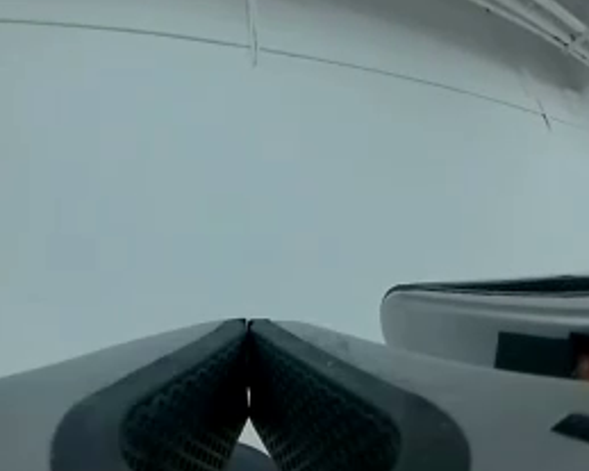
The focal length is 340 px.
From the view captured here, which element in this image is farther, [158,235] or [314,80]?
[314,80]

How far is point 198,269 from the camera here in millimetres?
1071

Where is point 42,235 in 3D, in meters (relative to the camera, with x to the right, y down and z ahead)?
(-0.741, 0.031, 0.869)

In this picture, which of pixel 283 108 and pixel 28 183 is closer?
pixel 28 183

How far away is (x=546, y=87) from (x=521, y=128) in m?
1.053

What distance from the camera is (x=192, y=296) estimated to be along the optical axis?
1045 mm

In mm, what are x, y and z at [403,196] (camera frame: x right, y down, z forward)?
(489, -162, 1521)

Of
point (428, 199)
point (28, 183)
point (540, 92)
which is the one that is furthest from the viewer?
point (540, 92)

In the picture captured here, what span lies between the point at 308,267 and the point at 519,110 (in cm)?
220.2

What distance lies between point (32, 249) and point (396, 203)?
138.4cm

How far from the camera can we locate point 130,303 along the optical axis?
37.75 inches

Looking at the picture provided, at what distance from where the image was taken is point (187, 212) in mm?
1087

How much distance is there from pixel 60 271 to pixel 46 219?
16.6cm

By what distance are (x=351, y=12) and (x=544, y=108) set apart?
204.3 cm

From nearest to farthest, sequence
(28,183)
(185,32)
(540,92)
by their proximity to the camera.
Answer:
1. (28,183)
2. (185,32)
3. (540,92)

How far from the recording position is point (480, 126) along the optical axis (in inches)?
77.39

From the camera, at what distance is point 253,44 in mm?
1339

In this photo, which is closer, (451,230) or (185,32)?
(185,32)

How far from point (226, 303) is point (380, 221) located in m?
0.720

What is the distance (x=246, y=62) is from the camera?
1.306 meters

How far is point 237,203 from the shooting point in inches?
46.03

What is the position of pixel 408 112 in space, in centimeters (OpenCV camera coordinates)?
(60.3, -61.3, 167.7)

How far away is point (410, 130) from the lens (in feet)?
5.410
